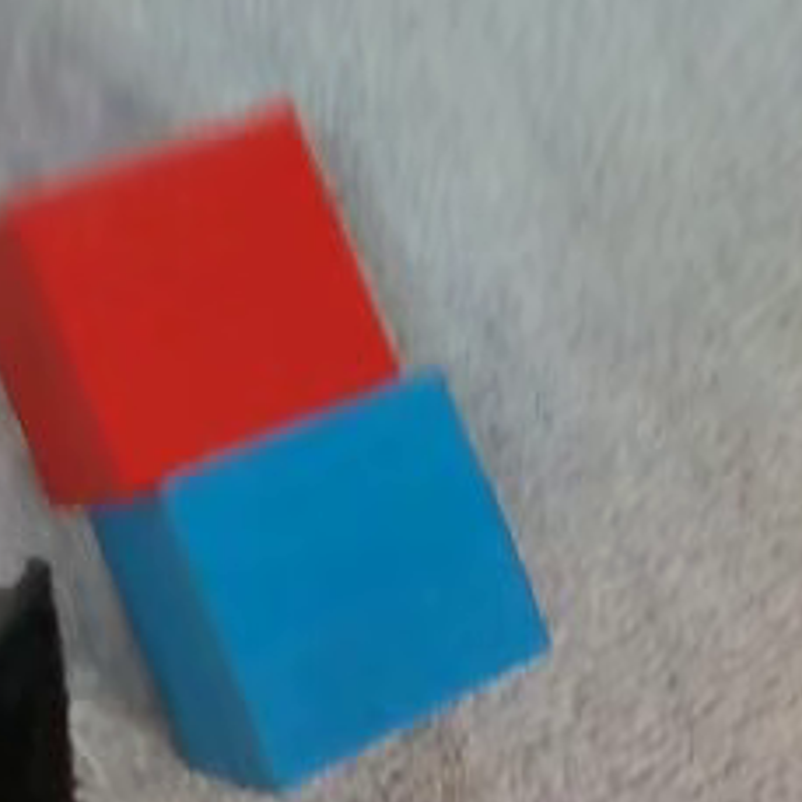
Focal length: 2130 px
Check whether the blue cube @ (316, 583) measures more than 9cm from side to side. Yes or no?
No
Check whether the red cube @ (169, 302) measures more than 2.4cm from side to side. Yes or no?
Yes
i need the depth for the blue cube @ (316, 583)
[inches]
Around 10.1in
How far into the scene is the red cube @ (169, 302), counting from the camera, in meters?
Around 0.258m
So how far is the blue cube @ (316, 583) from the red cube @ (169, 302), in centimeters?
Around 3.8cm
